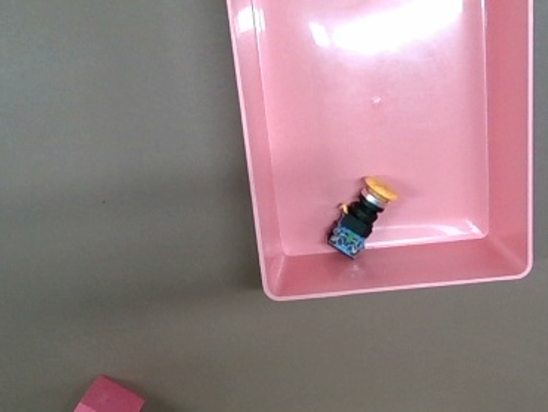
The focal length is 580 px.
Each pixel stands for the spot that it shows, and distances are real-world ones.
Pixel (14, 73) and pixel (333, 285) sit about 37.4 cm from each other.
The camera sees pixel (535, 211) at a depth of 57.6 cm.
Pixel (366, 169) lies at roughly 58.2 cm from the camera.
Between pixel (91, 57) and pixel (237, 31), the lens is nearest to pixel (237, 31).
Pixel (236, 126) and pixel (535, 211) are 32.0 cm apart.
